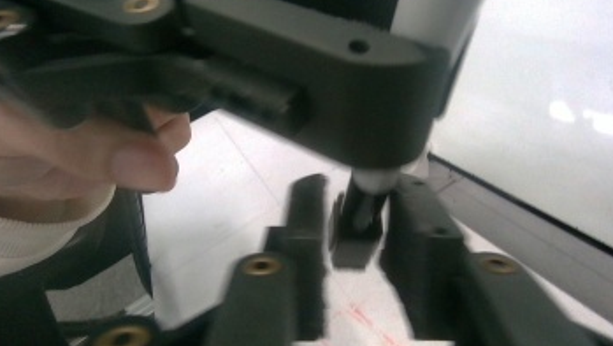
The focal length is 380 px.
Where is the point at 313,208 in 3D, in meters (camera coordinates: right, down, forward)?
(0.002, 0.010, 0.107)

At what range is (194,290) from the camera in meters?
0.251

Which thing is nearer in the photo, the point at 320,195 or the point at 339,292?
the point at 320,195

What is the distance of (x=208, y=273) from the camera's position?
260 millimetres

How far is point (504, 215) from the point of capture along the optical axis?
0.654 ft

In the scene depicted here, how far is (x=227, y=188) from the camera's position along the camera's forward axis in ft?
1.098

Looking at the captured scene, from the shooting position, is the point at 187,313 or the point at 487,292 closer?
the point at 487,292

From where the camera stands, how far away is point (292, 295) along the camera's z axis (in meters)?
0.075

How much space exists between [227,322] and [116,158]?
4.0 centimetres

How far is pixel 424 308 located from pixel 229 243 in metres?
0.205

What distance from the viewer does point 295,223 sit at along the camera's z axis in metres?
0.099

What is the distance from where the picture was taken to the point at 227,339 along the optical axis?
6.2 centimetres

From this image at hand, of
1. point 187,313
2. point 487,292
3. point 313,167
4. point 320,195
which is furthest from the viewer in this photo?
point 313,167

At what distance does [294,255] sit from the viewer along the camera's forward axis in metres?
0.091

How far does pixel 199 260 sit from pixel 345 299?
121 mm

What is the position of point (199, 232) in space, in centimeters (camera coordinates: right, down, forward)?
(-8.3, 4.7, 30.0)

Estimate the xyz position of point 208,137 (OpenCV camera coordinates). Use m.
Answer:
(-0.109, -0.039, 0.430)

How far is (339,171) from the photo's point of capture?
0.964ft

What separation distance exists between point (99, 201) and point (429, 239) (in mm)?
148

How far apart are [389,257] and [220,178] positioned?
26.5 cm

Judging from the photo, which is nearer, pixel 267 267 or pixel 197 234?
pixel 267 267

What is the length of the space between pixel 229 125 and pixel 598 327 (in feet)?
1.222

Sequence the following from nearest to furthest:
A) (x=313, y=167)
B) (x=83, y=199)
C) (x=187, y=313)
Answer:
(x=83, y=199)
(x=187, y=313)
(x=313, y=167)
